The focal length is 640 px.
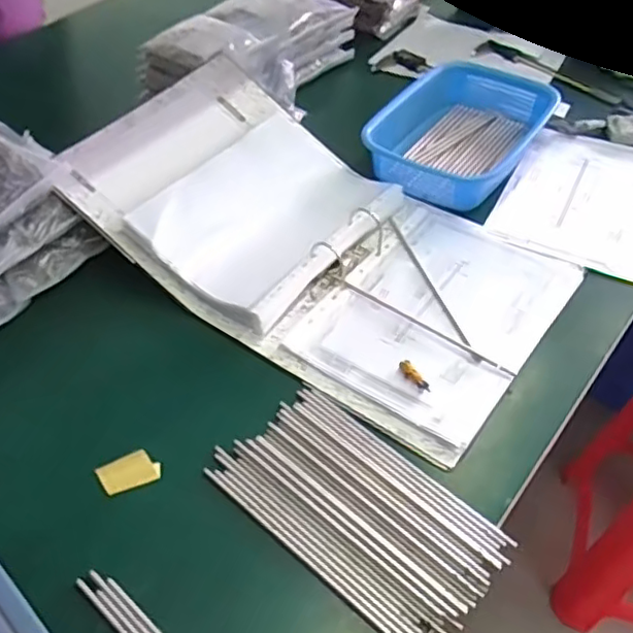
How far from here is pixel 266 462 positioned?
632mm

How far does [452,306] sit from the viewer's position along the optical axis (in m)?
0.75

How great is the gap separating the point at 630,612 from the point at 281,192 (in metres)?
0.94

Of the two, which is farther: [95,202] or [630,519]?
[630,519]

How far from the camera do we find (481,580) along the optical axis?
21.48 inches

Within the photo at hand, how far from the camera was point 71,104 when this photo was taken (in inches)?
53.66

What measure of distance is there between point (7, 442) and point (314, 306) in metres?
0.36

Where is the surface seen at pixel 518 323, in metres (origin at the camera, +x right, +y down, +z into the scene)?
(0.230, 0.008, 0.732)

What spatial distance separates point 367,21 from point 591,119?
437mm

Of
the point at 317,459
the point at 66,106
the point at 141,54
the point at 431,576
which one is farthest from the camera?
the point at 66,106

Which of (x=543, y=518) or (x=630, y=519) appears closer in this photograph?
(x=630, y=519)

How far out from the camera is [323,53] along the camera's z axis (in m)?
1.07

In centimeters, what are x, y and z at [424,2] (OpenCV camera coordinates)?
(19.9, -58.1, 118.9)

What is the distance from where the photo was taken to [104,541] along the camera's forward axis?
606 mm

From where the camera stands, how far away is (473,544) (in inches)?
22.32

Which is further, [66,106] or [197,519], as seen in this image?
[66,106]

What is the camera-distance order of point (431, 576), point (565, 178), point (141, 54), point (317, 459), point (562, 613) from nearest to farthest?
point (431, 576)
point (317, 459)
point (565, 178)
point (141, 54)
point (562, 613)

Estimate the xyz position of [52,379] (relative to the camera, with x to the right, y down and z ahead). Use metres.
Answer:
(-0.294, 0.071, 0.714)

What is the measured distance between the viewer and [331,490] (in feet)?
2.01

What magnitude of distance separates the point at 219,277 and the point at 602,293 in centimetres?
45.4

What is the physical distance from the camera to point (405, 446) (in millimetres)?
641

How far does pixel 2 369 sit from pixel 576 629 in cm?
101.5

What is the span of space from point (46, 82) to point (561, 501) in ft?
4.28
